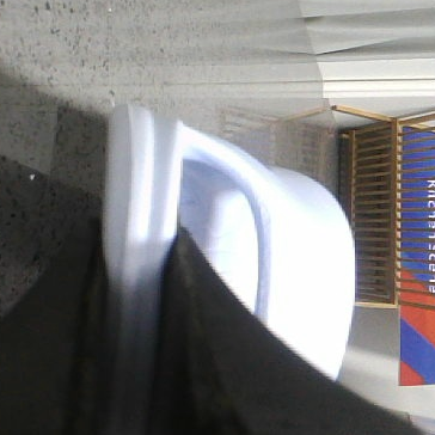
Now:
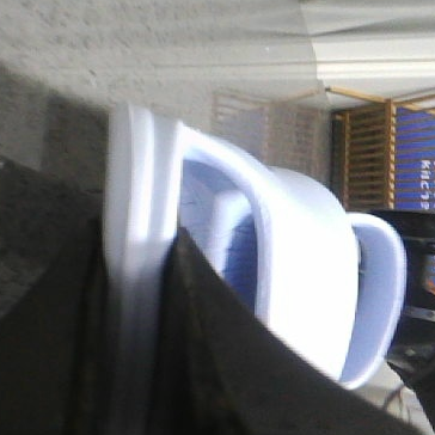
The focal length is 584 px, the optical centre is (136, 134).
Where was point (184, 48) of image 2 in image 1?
[194, 68]
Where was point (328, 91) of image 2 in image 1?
[334, 109]
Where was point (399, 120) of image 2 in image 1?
[405, 138]
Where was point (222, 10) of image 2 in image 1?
[231, 31]
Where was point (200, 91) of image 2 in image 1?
[209, 109]
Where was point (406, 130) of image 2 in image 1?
[413, 149]
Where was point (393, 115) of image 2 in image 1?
[399, 134]
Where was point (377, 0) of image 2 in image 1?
[381, 21]
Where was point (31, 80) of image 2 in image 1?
[56, 99]
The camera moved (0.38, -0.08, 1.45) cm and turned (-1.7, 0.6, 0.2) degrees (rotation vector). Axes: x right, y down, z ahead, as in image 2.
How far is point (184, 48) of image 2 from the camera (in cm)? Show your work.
Match in image 1: (194, 68)
Lens distortion: small
Without the rotation = (194, 68) rotated by (1.7, -0.6, -0.2) degrees = (188, 50)
Disparity in x = 188 - 184 = 4 px, too small to triangulate
Depth by eye ≈ 35.7 cm
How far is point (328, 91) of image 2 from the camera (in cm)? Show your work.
Match in image 1: (334, 109)
Lens distortion: small
Without the rotation = (334, 109) rotated by (1.7, -0.6, -0.2) degrees = (327, 91)
Disparity in x = 327 - 328 = -1 px, too small to triangulate
Depth by eye ≈ 132.0 cm
